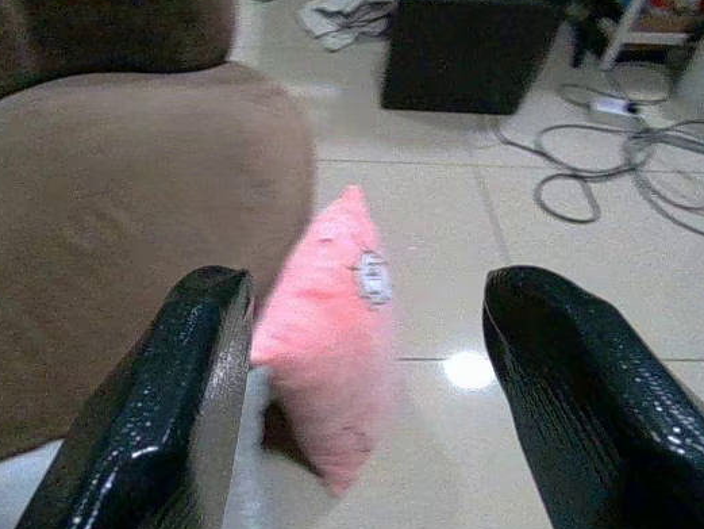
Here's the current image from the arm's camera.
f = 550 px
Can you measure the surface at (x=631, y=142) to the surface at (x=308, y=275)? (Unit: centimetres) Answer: Approximately 112.6 cm.
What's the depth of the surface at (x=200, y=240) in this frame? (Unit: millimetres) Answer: Around 605 mm.
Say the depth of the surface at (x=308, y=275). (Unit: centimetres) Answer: Its depth is about 63.2 cm.
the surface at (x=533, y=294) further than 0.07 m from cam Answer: yes
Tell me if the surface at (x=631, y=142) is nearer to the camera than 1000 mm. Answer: no
